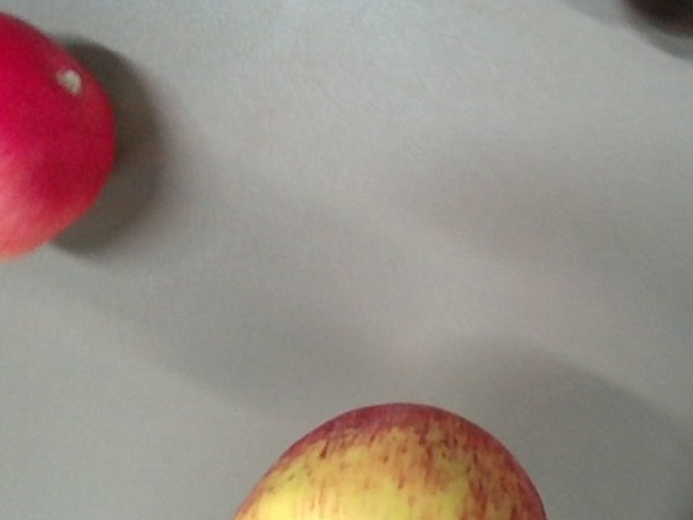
the point at (241, 351) z-depth:
28 cm
the point at (564, 490) z-depth:
26 cm
the point at (91, 68) z-depth:
27 cm
the point at (357, 347) z-depth:
27 cm
the point at (281, 142) z-depth:
26 cm
the point at (511, 483) z-depth:
14 cm
